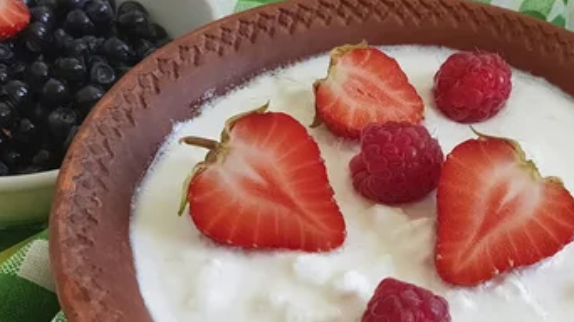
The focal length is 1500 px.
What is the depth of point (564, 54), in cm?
40.5
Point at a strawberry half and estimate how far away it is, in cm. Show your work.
Pixel: (264, 186)
Endpoints: (183, 140), (346, 235)
Size in pixels = sqrt((346 - 183)^2 + (235 - 140)^2) = 189 px
Actual size ≈ 4.5 cm
Depth = focal length * actual size / size in pixels = 1500 * 4.5 / 189 = 35.7 cm
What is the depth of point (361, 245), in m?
0.354
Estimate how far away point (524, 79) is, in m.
0.408
